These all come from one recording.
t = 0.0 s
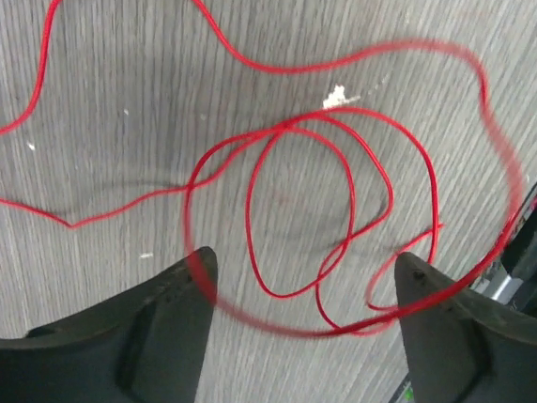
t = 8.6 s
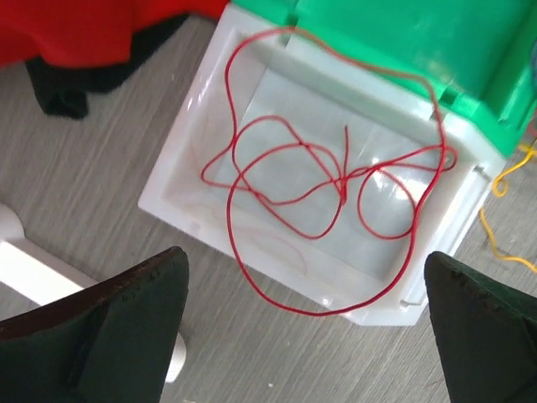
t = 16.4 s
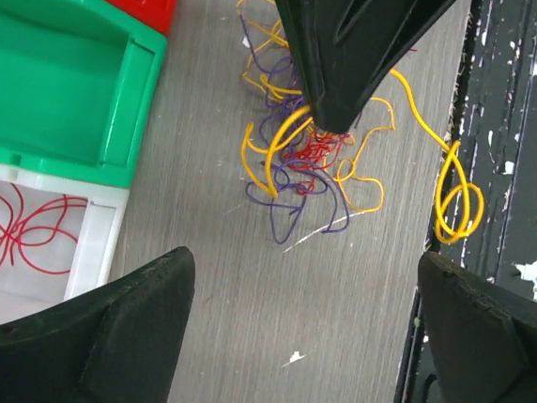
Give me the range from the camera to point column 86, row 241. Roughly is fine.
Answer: 31 centimetres
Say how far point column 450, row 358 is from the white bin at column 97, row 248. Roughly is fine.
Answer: 28 centimetres
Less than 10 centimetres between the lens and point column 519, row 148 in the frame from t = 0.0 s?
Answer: no
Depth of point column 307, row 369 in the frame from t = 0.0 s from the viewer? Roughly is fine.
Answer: 26 centimetres
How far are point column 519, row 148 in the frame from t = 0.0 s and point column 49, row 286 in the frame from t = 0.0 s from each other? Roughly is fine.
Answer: 24 centimetres
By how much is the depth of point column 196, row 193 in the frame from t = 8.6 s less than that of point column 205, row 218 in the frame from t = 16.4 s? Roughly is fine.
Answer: 5 centimetres
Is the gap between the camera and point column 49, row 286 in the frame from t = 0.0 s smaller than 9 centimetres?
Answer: no
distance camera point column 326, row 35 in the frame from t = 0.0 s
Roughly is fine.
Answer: 15 centimetres
